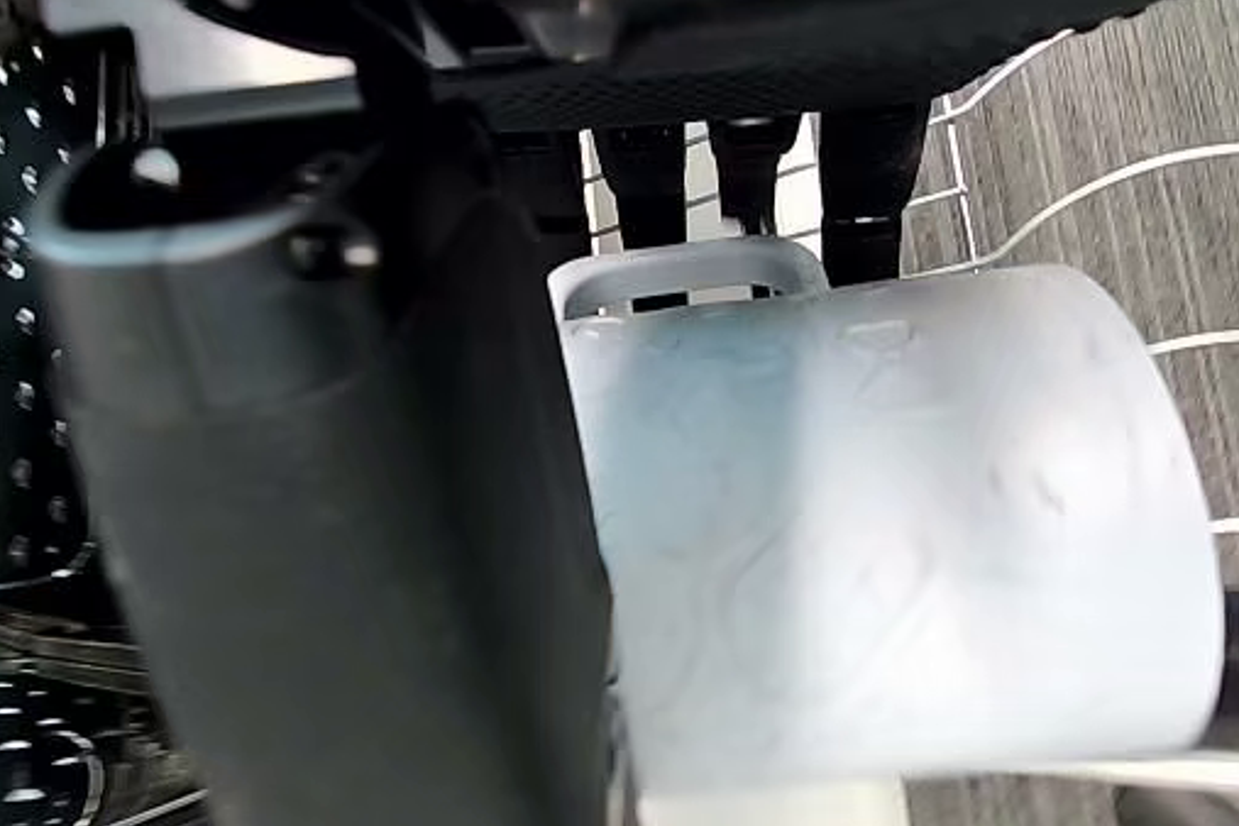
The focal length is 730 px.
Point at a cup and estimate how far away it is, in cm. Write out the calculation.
Pixel: (902, 514)
Endpoints: (876, 285), (908, 775)
Size in the image = √((908 − 876)² + (775 − 285)²) = 491 px
True size ≈ 5.6 cm
Distance from the camera = focal length × true size / size in the image = 730 × 5.6 / 491 = 8.3 cm
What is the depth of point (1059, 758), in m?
0.080
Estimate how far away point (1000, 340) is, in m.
0.090
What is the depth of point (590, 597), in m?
0.068
